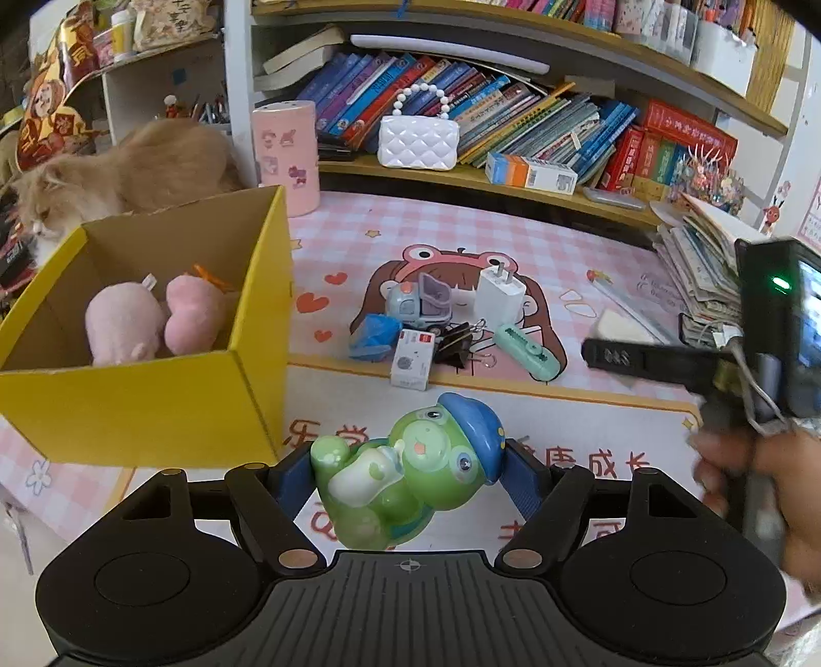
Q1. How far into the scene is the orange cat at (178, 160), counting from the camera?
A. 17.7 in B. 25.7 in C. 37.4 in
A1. A. 17.7 in

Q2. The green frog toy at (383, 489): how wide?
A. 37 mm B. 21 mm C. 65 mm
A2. A. 37 mm

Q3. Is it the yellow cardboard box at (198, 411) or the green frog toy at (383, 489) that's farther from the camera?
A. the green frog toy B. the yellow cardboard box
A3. B. the yellow cardboard box

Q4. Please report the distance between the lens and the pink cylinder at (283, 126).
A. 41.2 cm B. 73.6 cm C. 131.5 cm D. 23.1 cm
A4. A. 41.2 cm

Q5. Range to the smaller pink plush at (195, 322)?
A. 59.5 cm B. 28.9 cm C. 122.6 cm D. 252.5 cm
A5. B. 28.9 cm

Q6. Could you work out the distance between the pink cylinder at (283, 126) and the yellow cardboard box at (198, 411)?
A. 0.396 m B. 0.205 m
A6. A. 0.396 m

